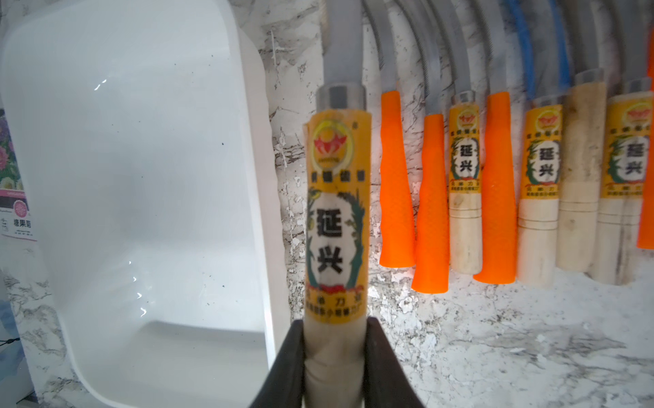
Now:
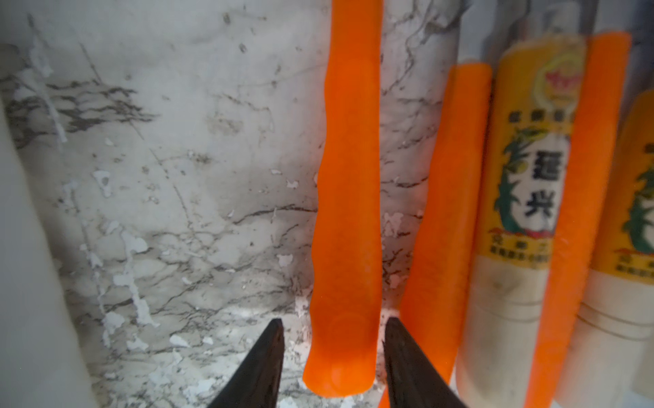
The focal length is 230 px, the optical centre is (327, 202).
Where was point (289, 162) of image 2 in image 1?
hidden
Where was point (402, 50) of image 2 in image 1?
[411, 114]
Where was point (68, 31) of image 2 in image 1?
[291, 130]
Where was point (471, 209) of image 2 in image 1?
[443, 173]
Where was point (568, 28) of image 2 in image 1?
[466, 100]
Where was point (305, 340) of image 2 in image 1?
[376, 248]
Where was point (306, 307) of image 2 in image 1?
[375, 230]
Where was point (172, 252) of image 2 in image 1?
hidden
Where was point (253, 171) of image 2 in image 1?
hidden
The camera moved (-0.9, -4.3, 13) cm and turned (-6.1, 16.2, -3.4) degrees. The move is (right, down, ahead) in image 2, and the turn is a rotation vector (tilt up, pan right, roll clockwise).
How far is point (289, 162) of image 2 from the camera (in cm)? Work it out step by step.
In image 1: hidden, so can't triangulate
Estimated depth ≈ 8.9 cm
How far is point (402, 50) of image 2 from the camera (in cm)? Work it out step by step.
In image 1: (411, 114)
Lens distortion: small, but non-square pixels can throw off triangulation
Estimated depth ≈ 8.0 cm
